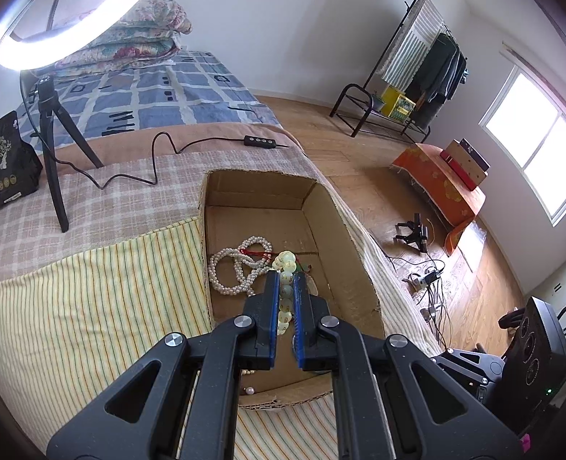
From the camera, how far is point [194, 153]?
Approx. 35.5 centimeters
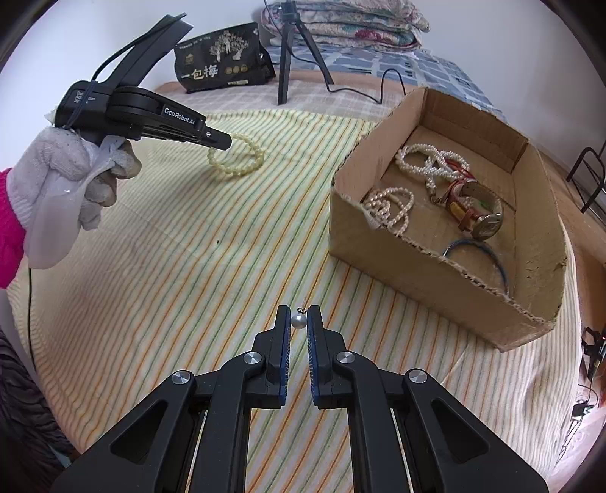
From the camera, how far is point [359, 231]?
Approx. 12.2 centimeters
